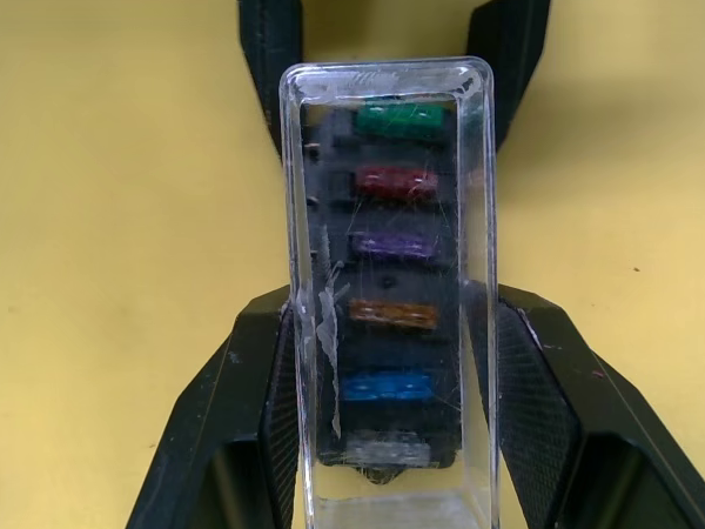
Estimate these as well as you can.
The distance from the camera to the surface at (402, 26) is 14.4 cm.
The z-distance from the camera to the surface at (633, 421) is 6.1 cm.
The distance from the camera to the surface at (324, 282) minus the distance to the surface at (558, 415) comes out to 3.4 cm.
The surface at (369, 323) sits 9.9 cm from the camera.
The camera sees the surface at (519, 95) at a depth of 12.3 cm.
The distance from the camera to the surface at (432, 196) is 9.8 cm.
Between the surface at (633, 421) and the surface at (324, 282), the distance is 5.9 cm.
